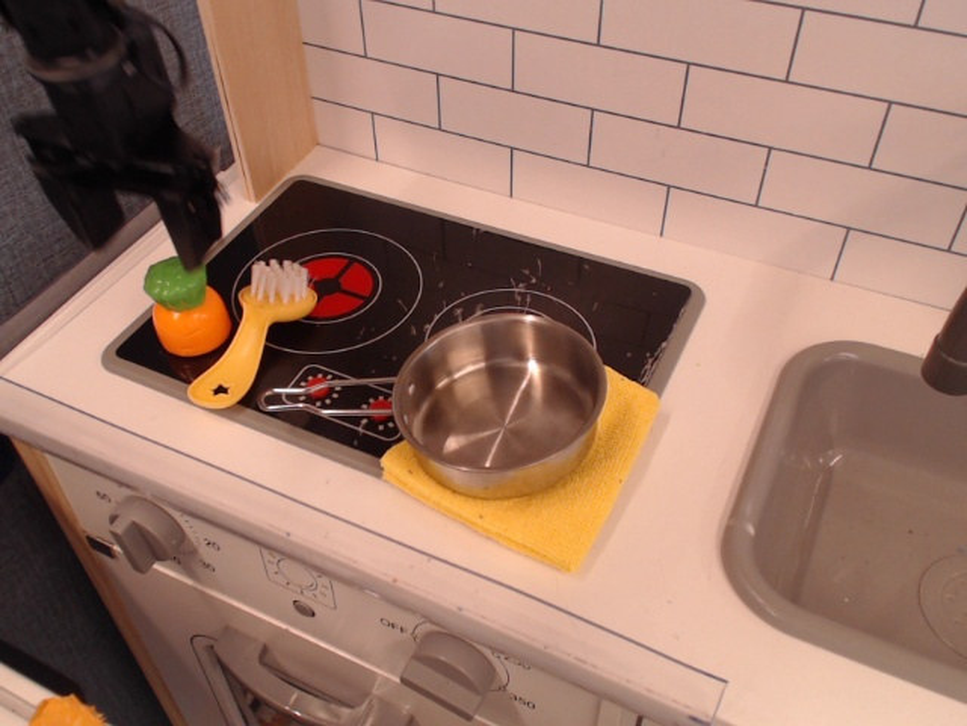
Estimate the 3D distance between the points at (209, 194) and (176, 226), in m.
0.02
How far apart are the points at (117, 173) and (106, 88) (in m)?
0.05
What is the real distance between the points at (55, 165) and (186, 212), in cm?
7.1
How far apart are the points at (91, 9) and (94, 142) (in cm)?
5.9
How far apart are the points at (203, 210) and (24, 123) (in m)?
0.09
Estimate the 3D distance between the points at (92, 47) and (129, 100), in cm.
3.2
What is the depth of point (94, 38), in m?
0.36
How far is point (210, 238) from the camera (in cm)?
45.0
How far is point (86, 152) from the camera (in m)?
0.41
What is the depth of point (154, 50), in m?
0.40
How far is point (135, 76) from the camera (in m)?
0.40
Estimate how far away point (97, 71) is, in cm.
36.9
